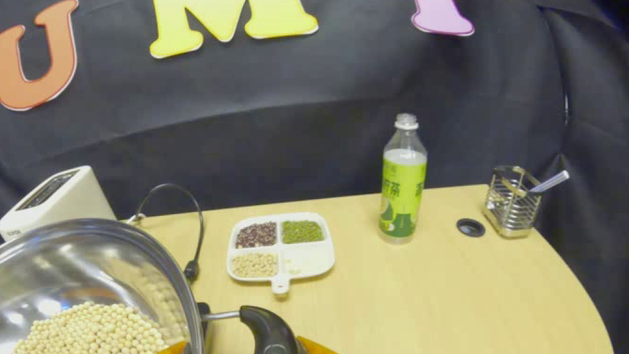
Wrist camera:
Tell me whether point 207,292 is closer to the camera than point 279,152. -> yes
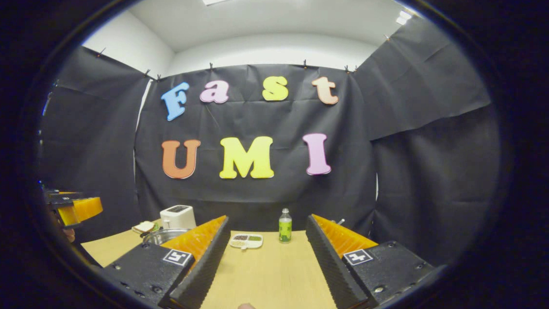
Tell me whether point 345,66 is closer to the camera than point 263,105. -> no
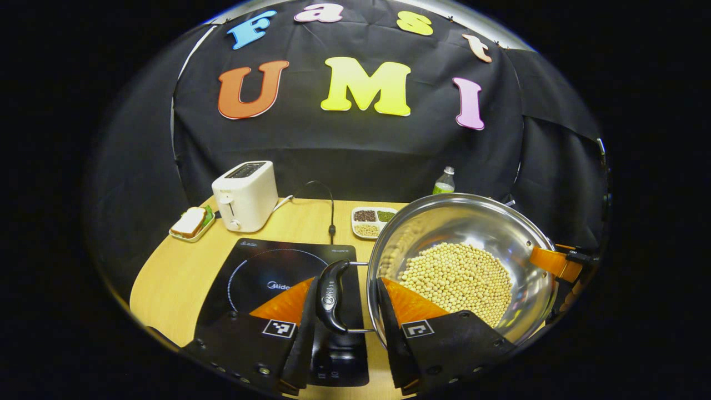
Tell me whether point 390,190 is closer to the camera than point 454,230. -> no
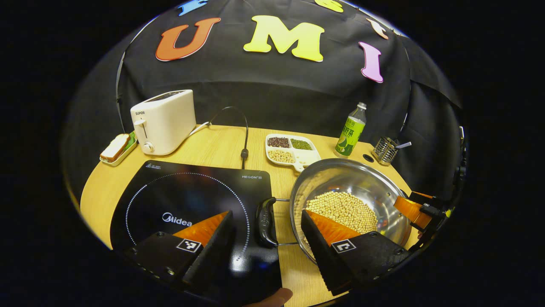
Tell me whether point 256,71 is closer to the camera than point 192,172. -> no
